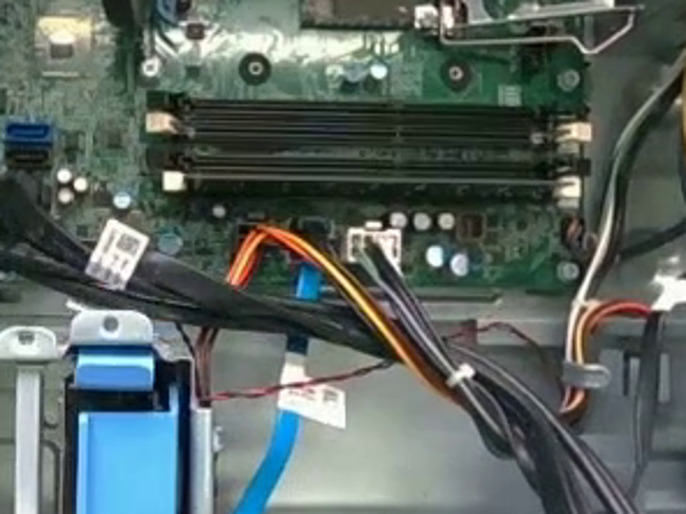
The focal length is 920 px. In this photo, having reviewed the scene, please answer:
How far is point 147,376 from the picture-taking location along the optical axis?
0.187m

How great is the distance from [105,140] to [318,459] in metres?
0.146

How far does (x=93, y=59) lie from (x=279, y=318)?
4.95 inches

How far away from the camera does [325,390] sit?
300mm

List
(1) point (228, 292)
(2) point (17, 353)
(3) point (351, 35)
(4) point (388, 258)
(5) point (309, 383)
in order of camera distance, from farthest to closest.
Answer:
(3) point (351, 35) > (4) point (388, 258) > (5) point (309, 383) > (1) point (228, 292) > (2) point (17, 353)

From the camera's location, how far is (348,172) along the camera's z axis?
0.338 metres

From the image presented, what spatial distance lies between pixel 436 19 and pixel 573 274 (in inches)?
4.23

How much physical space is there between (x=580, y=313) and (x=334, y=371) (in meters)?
0.100

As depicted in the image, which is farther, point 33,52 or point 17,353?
point 33,52

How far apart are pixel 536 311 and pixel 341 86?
0.113 meters

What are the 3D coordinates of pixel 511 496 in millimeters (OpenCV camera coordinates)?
(65, 94, 369)

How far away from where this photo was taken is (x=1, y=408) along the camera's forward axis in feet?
1.083

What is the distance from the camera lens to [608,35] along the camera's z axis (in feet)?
1.148

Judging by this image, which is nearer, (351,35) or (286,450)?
(286,450)

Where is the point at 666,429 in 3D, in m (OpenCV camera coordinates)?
(0.101, 0.055, 0.305)

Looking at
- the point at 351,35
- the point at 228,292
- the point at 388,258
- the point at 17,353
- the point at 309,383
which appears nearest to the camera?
the point at 17,353

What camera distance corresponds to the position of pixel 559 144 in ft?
1.150

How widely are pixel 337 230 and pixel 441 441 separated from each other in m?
0.097

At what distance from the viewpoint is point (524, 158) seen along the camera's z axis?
352 millimetres

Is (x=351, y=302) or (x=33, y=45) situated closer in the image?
(x=351, y=302)

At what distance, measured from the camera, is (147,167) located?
33.1 cm

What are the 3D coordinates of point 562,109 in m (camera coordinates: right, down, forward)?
(0.079, -0.054, 0.356)

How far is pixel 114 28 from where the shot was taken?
0.333 m
